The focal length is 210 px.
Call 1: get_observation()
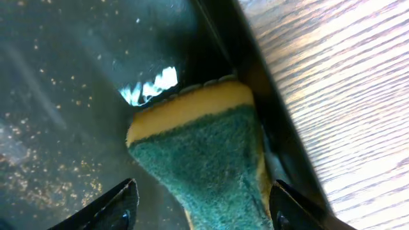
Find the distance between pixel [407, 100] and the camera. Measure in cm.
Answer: 10.2 cm
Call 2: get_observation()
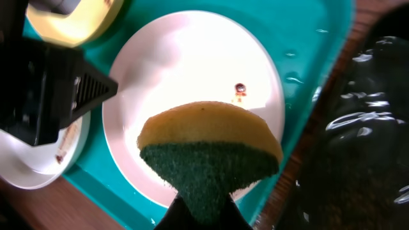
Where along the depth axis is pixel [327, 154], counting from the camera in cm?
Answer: 16.6 cm
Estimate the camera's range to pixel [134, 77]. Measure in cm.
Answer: 22.5 cm
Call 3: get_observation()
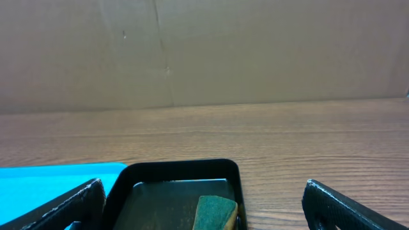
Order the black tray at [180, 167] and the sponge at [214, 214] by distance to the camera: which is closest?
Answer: the sponge
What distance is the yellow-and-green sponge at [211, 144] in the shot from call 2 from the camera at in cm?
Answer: 6.6 cm
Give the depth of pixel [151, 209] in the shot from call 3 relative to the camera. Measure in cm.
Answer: 30.6 cm
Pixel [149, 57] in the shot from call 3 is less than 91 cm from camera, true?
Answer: yep
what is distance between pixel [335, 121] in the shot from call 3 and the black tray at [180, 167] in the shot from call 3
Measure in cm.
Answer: 38.4 cm
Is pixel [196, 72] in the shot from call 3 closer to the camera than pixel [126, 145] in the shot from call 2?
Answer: nope
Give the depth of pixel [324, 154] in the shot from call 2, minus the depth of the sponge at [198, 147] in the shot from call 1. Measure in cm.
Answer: 8.4 cm
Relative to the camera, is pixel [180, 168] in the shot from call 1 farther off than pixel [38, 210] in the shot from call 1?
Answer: nope
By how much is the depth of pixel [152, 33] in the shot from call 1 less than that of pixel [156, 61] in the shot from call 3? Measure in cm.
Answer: 50.2 cm
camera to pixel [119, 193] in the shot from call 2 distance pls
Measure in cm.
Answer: 24.8 cm
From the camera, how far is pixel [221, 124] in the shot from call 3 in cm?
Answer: 52.7 cm
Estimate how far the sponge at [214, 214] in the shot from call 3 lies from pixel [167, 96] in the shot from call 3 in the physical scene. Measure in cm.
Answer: 44.3 cm
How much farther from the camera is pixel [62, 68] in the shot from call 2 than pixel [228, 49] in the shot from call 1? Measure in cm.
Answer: 2.9 cm
